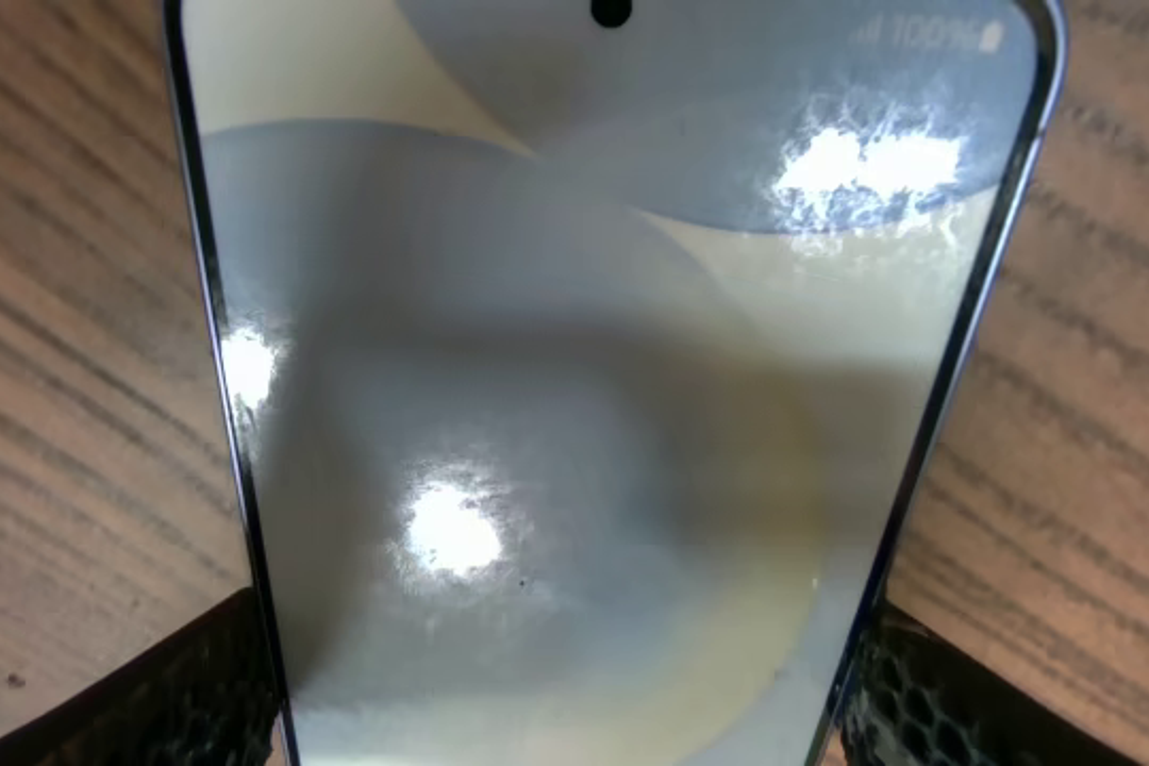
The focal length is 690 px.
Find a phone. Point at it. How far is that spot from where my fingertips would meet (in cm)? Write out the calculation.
Where the fingertips would meet: pixel (565, 628), depth: about 9.5 cm
Phone: pixel (601, 226), depth: about 6.7 cm
Ahead = object depth - fingertip depth = 6.7 - 9.5 = -2.8 cm
Right of the fingertips: about 0.4 cm
Down from the fingertips: about -4.9 cm
Distance = sqrt(ahead^2 + right^2 + down^2) = sqrt((-2.8)^2 + 0.4^2 + (-4.9)^2) = 5.7 cm
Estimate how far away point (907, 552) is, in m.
0.091
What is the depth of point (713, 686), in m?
0.091
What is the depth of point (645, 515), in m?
0.081
